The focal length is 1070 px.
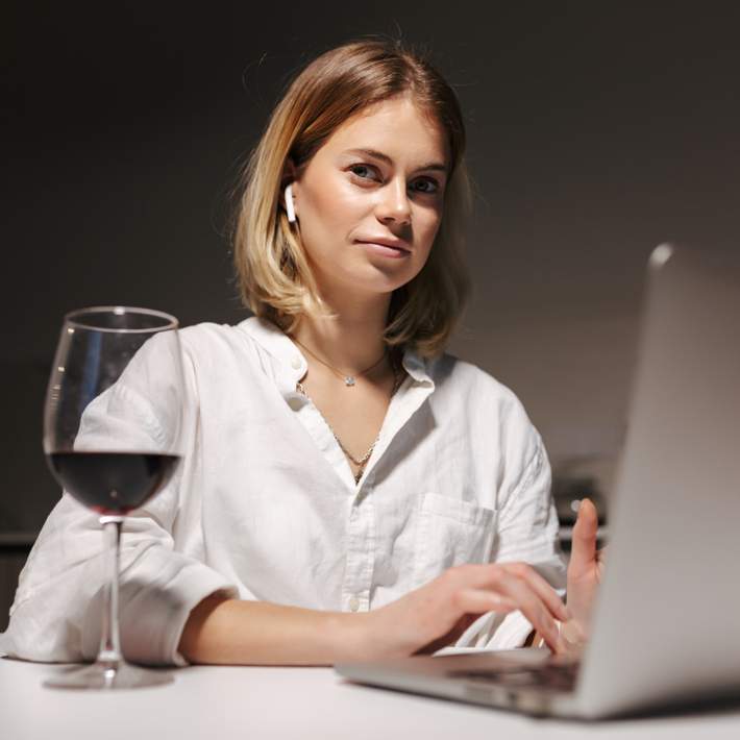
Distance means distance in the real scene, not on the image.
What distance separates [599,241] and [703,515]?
10.7ft

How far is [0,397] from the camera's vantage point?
4121mm

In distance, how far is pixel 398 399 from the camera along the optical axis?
63.6 inches

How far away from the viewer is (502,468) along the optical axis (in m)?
1.64

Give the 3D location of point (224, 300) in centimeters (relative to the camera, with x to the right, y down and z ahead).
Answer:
(-56, -27, 409)

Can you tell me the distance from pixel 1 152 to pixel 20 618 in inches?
145

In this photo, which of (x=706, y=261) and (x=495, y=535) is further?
(x=495, y=535)

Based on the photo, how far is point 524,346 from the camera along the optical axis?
375cm

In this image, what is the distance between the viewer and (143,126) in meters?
4.30

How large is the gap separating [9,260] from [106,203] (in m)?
0.45

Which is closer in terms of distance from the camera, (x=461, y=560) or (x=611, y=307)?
(x=461, y=560)

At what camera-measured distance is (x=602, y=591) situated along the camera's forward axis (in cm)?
55

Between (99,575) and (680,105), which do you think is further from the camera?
(680,105)

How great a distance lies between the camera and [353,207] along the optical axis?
1.50 meters

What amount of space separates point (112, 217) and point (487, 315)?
1.58 metres

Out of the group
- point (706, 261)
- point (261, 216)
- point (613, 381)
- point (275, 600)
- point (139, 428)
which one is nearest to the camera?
point (706, 261)

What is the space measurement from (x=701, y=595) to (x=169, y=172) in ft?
12.8

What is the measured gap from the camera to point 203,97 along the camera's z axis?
167 inches

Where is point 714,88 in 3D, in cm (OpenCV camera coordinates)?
(119, -97, 368)

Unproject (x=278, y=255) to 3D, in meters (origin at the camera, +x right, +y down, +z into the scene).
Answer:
(-0.14, -0.18, 1.66)

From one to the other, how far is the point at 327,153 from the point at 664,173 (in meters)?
2.45

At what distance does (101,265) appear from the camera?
4.23 meters

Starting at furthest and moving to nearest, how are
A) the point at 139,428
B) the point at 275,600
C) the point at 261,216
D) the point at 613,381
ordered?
1. the point at 613,381
2. the point at 261,216
3. the point at 275,600
4. the point at 139,428
